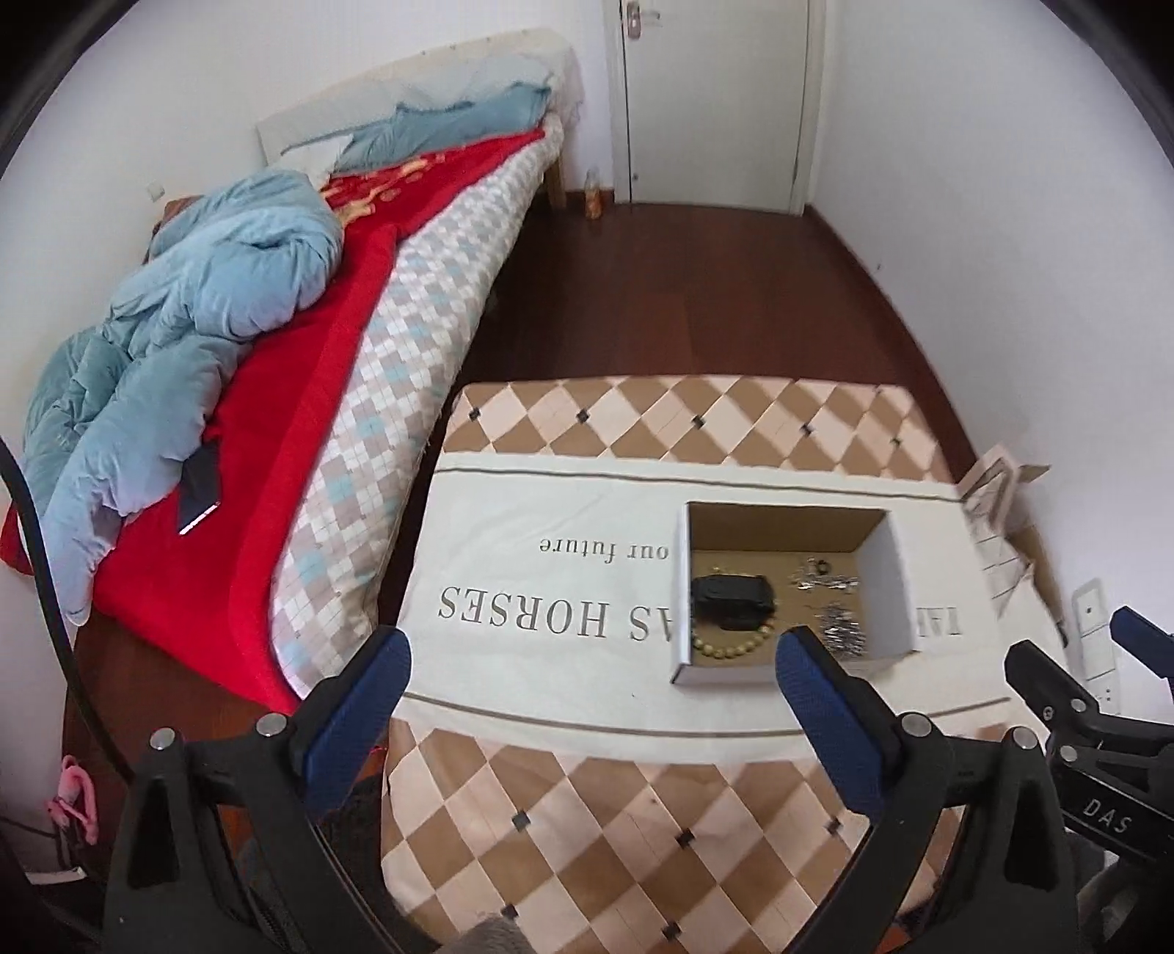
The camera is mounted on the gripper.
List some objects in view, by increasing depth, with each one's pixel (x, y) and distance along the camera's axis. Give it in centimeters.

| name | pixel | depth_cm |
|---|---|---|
| black object | [730, 602] | 30.1 |
| bed | [268, 599] | 33.1 |
| open cardboard box | [775, 543] | 35.6 |
| red blanket | [268, 500] | 37.3 |
| plastic bottle | [593, 206] | 171.0 |

